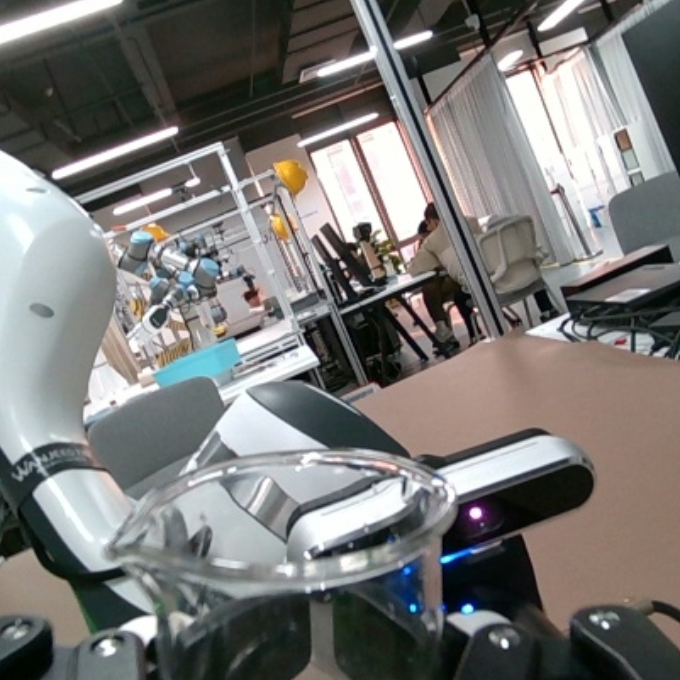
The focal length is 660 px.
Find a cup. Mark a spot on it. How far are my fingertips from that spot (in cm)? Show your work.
Where the fingertips would meet: at (326, 574), depth ≈ 16.4 cm
Cup: at (289, 570), depth ≈ 9.7 cm
Ahead = object depth - fingertip depth = 9.7 - 16.4 = -6.7 cm
Right of the fingertips ≈ -0.1 cm
Down from the fingertips ≈ -2.5 cm
Straight-line distance = √(ahead² + right² + down²) = √((-6.7)² + (-0.1)² + (-2.5)²) = 7.2 cm
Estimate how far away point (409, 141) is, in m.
1.370
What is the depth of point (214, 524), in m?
0.125
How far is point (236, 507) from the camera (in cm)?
12.9
